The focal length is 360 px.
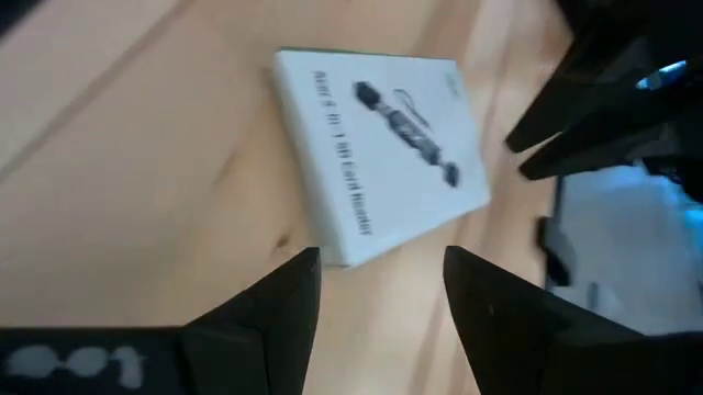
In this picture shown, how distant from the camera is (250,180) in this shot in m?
0.134

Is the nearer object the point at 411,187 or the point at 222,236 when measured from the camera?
the point at 222,236

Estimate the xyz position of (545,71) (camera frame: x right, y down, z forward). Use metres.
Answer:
(0.191, -0.129, 0.352)

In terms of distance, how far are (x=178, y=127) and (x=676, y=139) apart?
19.0 cm

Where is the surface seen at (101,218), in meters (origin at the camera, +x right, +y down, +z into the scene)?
(-0.073, 0.005, 0.102)

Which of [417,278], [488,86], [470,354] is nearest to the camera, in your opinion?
[470,354]

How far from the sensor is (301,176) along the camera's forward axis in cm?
14.8

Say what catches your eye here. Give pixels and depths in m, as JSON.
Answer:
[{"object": "white card", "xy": [379, 148], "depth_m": 0.154}]

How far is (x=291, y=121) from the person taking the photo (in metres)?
0.139

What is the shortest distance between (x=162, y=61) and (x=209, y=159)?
36mm

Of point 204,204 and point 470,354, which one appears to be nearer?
point 470,354

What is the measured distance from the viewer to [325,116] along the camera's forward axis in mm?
140

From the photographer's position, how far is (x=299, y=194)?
146mm

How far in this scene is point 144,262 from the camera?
10.7 cm

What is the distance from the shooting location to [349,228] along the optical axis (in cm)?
13.8

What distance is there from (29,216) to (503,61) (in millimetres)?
315

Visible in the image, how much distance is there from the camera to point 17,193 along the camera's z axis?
91 mm

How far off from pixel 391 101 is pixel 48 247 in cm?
13.5
